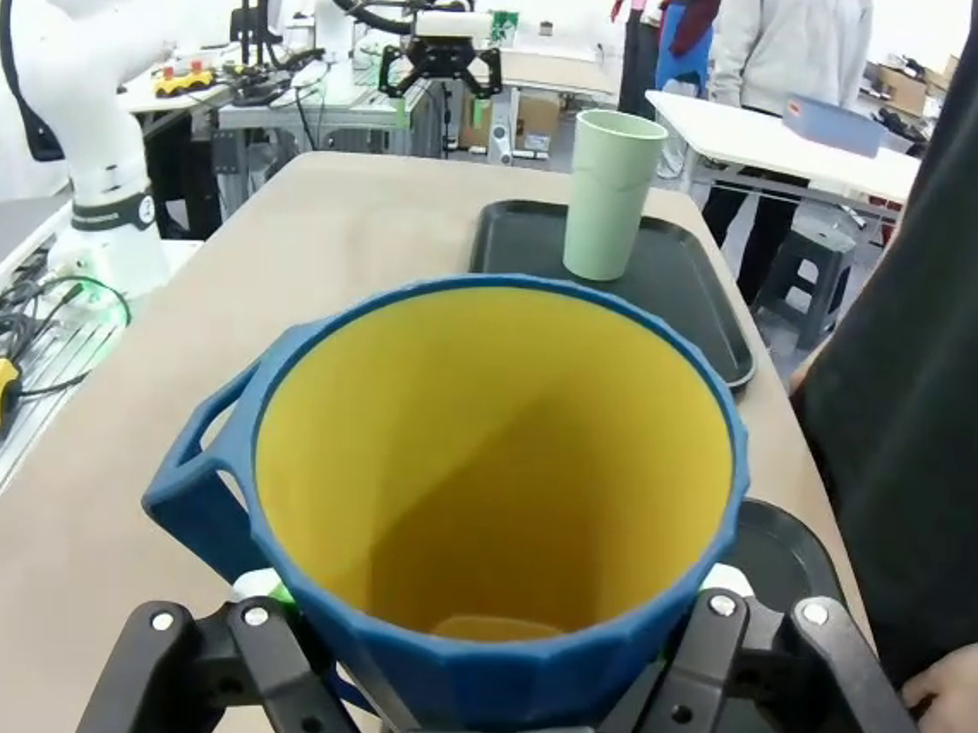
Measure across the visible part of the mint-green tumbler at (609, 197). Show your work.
True span: about 7.0 cm
Edge pixels: (572, 185), (641, 207)
Apparent span = sqrt((641 - 572)^2 + (207 - 185)^2) = 72 px
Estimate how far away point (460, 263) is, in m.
0.630
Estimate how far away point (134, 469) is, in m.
0.373
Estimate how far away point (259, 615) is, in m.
0.091
